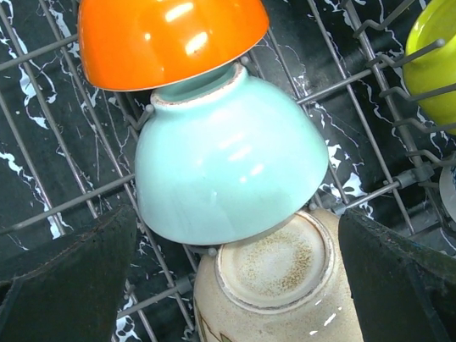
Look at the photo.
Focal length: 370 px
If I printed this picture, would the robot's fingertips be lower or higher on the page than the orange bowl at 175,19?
lower

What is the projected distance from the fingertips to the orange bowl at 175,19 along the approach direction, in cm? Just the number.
9.0

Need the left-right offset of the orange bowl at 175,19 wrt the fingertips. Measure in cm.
left: 3.0

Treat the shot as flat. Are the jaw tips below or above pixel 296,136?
below

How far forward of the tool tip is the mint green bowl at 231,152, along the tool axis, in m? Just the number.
0.040

